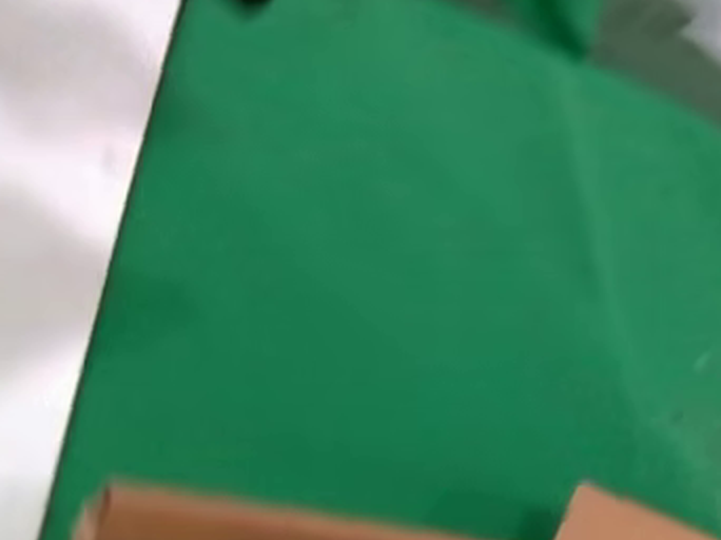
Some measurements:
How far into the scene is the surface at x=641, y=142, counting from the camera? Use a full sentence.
In camera coordinates, the surface at x=641, y=142 has a depth of 0.697 meters.
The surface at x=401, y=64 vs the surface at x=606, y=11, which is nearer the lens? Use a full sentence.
Weighing the surface at x=401, y=64 against the surface at x=606, y=11 for camera distance, the nearer is the surface at x=401, y=64.
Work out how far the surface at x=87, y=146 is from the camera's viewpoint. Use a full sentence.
Seen from the camera, the surface at x=87, y=146 lies at a depth of 0.455 meters.
